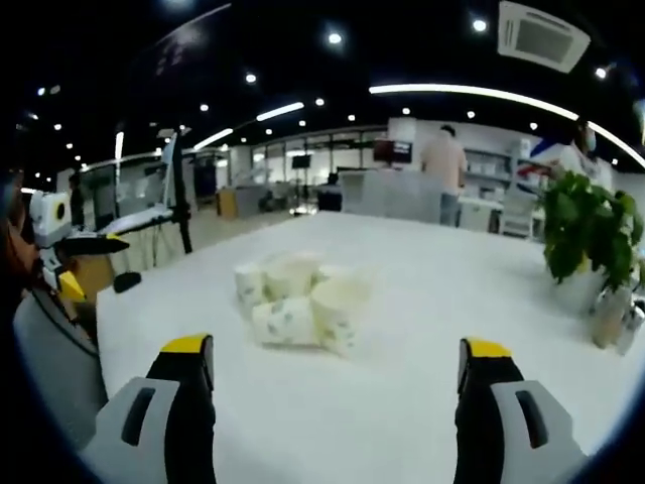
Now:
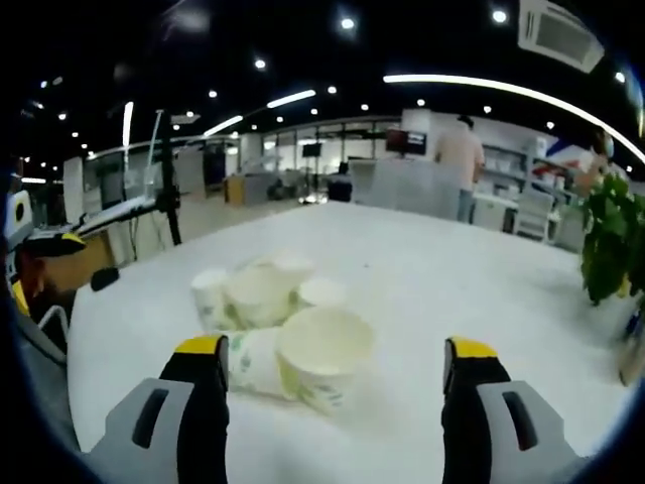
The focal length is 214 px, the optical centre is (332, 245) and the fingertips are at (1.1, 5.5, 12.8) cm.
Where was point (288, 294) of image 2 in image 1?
[310, 278]
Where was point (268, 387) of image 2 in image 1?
[303, 338]
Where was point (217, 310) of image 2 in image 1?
[256, 290]
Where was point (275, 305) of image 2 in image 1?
[302, 282]
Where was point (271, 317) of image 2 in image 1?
[299, 292]
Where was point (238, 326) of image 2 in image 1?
[271, 302]
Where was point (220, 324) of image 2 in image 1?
[258, 301]
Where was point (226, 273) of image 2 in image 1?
[258, 265]
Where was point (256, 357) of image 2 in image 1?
[296, 314]
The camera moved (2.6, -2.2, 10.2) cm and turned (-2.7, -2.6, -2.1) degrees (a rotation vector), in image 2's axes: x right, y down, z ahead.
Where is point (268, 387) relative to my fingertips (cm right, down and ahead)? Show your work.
Same point in image 1: (303, 338)
Lens distortion: too large to triangulate
Estimated depth ≈ 14.5 cm
Right of the camera ≈ -5.3 cm
Down from the camera ≈ 11.9 cm
From the fingertips = (right, down, depth) - fingertips = (-5.3, 11.9, 14.5) - (1.1, 5.5, 12.8) = (-6.4, 6.4, 1.7) cm
Between the fingers? no
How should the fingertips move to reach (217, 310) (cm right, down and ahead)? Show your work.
Same point in image 1: (256, 290)
Lens distortion: too large to triangulate
Estimated depth ≈ 20.5 cm
Right of the camera ≈ -12.7 cm
Down from the camera ≈ 7.1 cm
From the fingertips = (right, down, depth) - fingertips = (-12.7, 7.1, 20.5) - (1.1, 5.5, 12.8) = (-13.8, 1.6, 7.7) cm
Between the fingers? no
